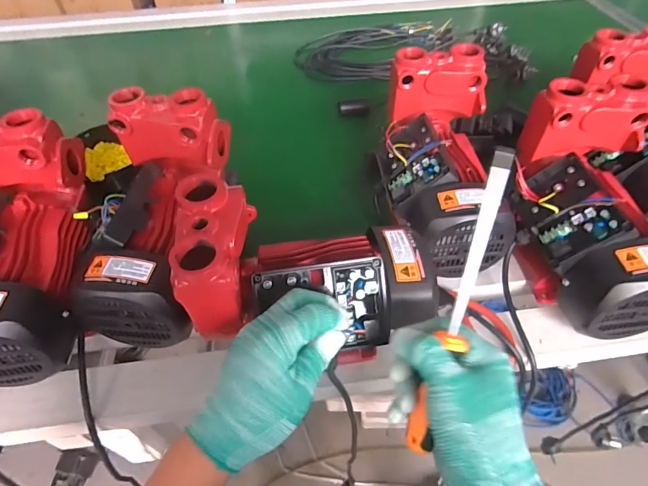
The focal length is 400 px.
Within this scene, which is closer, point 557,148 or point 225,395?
point 225,395

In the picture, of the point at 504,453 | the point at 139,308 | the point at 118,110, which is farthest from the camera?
the point at 118,110

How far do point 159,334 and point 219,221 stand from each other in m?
0.178

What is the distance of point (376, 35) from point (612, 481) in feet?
4.219

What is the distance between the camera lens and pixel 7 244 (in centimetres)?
43.1

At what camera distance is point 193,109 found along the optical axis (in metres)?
0.446

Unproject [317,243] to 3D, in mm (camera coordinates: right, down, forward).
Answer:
(-7, 0, 447)

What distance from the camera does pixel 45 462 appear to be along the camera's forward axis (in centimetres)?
109.6

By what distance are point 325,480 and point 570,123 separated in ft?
3.197

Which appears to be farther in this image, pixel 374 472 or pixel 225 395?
pixel 374 472

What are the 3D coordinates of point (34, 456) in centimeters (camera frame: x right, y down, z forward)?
(-79.1, 58.2, 109.0)

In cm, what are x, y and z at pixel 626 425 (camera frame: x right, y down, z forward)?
(81.0, 48.9, 106.8)

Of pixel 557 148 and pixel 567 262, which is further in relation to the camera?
pixel 557 148

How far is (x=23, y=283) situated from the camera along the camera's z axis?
40.7 centimetres

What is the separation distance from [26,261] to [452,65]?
0.551 metres

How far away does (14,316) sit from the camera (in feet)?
1.260

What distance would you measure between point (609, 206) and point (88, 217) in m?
0.604

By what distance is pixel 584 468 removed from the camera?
105.0 cm

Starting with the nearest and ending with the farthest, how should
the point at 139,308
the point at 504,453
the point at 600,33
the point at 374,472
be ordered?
the point at 504,453
the point at 139,308
the point at 600,33
the point at 374,472

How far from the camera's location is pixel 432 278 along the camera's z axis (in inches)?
15.62

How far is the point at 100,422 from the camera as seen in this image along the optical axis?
17.08 inches

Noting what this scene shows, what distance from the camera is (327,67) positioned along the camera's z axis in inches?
34.83

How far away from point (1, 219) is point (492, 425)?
52.8 centimetres
